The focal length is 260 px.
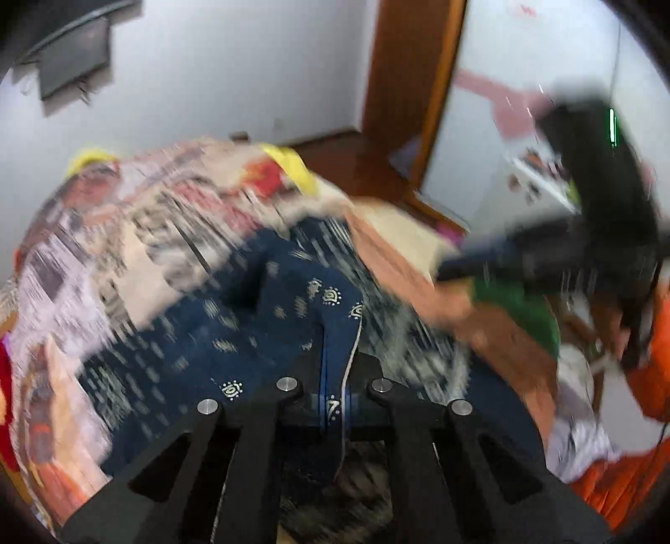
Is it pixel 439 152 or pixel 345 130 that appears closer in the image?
pixel 439 152

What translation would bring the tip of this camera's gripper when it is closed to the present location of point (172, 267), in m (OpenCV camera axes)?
(-0.227, -0.037, 0.182)

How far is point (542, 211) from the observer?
0.641 meters

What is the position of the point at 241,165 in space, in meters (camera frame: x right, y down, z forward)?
(-0.204, -0.233, 0.516)

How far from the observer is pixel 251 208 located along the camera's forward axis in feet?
1.419

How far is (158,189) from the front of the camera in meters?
0.428

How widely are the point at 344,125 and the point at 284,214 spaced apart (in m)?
1.913

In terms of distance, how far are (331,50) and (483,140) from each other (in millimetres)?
1208

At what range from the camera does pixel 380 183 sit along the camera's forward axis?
5.241 ft

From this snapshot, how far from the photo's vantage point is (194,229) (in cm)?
35.5

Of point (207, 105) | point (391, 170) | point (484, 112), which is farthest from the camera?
point (391, 170)

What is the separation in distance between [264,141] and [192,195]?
1382 millimetres

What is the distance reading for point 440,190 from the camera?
1.251 metres

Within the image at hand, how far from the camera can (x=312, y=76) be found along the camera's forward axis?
139.0 centimetres

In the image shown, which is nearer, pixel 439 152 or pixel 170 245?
pixel 170 245

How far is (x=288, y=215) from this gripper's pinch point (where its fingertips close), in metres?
0.344

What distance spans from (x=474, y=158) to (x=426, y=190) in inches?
14.32

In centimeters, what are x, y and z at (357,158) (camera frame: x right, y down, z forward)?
(18.0, -81.9, 178.2)

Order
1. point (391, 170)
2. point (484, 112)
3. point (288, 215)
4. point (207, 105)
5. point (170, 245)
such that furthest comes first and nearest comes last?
point (391, 170) > point (207, 105) > point (484, 112) > point (288, 215) > point (170, 245)

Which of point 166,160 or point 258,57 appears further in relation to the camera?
point 258,57

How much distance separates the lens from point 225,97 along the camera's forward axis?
3.717 feet

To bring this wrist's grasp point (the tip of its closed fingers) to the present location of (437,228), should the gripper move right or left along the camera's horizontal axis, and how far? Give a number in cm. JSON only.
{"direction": "right", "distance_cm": 56.4}

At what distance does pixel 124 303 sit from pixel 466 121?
1350 mm

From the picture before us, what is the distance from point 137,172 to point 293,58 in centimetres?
131.6

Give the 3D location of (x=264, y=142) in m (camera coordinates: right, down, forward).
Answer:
(-0.475, -0.877, 1.576)

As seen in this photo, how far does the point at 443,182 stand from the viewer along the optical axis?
1.209 m
